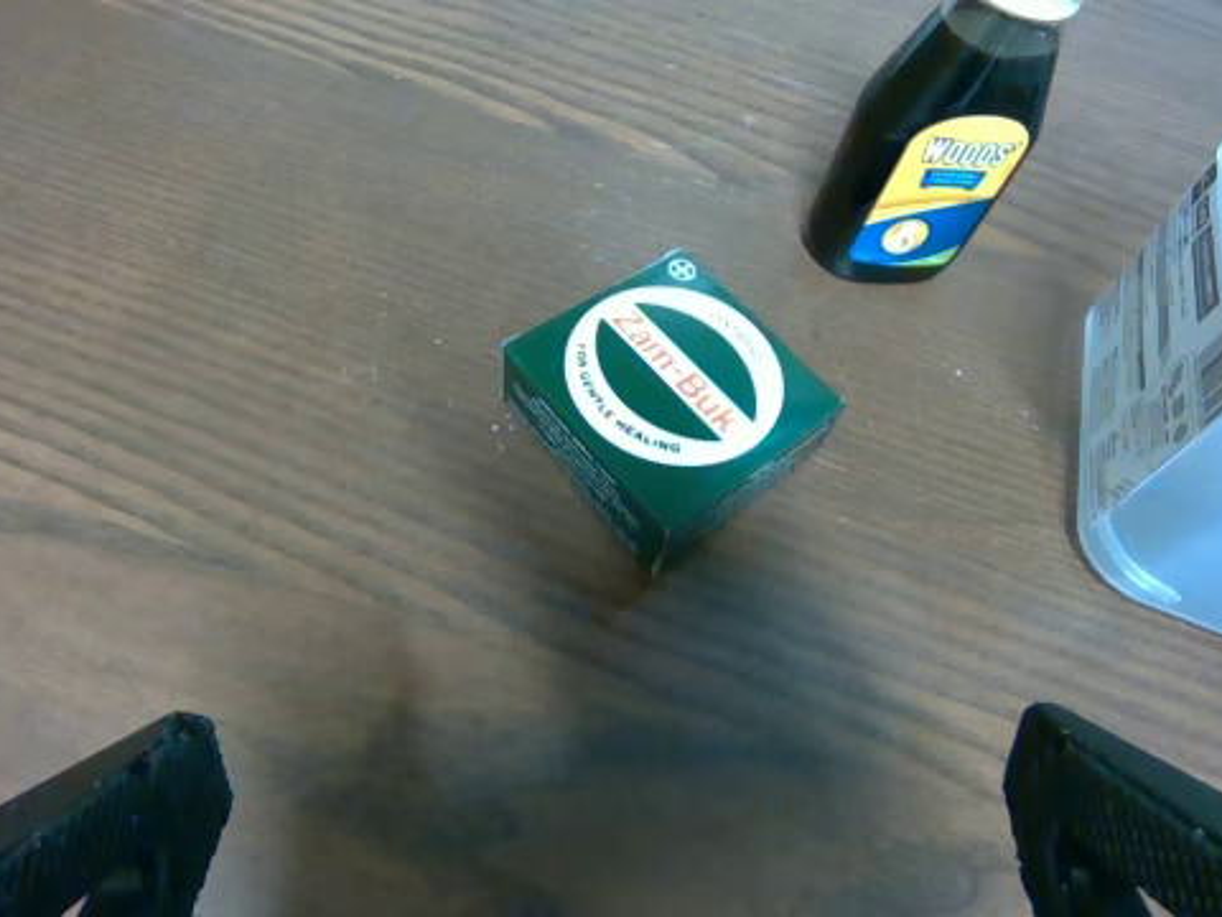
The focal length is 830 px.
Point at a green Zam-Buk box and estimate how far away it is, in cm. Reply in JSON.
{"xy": [678, 408], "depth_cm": 20.4}
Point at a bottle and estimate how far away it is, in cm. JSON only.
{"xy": [938, 141], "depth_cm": 22.5}
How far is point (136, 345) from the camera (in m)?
0.225
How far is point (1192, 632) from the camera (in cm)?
21.9
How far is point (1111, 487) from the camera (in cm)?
20.7
